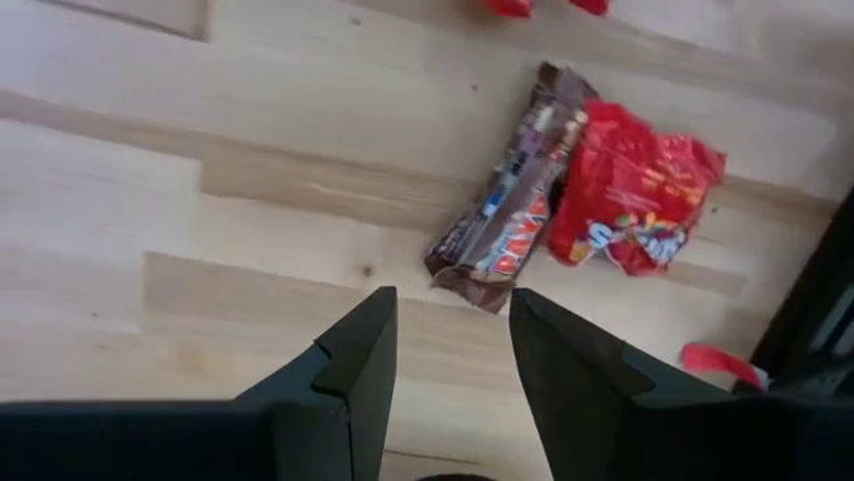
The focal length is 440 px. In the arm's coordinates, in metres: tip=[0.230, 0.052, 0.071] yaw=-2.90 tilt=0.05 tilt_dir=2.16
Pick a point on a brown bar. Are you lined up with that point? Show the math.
Brown bar: pixel (514, 201)
Where the gripper would land: (446, 204)
Offset right in the picture ≈ 0.024 m
Offset up in the picture ≈ 0.009 m
Picture right, in the arm's axes = (cos(yaw), sin(yaw)) = (cos(-2.90), sin(-2.90)) = (-0.971, -0.239)
Picture up, in the arm's axes = (-sin(yaw), cos(yaw)) = (0.239, -0.971)
Move = offset right × picture right + offset up × picture up = 0.024 × (-0.971, -0.239) + 0.009 × (0.239, -0.971) = (-0.021, -0.014) m
New position = tip + move = (0.230, 0.052) + (-0.021, -0.014) = (0.209, 0.038) m
Length of the move = √((-0.021)² + (-0.014)²) = 0.025 m
Lined up (within 0.02 m)? 0.025 ≥ 0.02, so no
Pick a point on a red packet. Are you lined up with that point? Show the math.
Red packet: pixel (634, 194)
Where the gripper would land: (446, 204)
Offset right in the picture ≈ 0.068 m
Offset up in the picture ≈ 0.011 m
Picture right, in the arm's axes = (cos(yaw), sin(yaw)) = (cos(-2.90), sin(-2.90)) = (-0.971, -0.239)
Picture up, in the arm's axes = (-sin(yaw), cos(yaw)) = (0.239, -0.971)
Move = offset right × picture right + offset up × picture up = 0.068 × (-0.971, -0.239) + 0.011 × (0.239, -0.971) = (-0.063, -0.027) m
New position = tip + move = (0.230, 0.052) + (-0.063, -0.027) = (0.167, 0.025) m
Length of the move = √((-0.063)² + (-0.027)²) = 0.069 m
Lined up (within 0.02 m)? 0.069 ≥ 0.02, so no
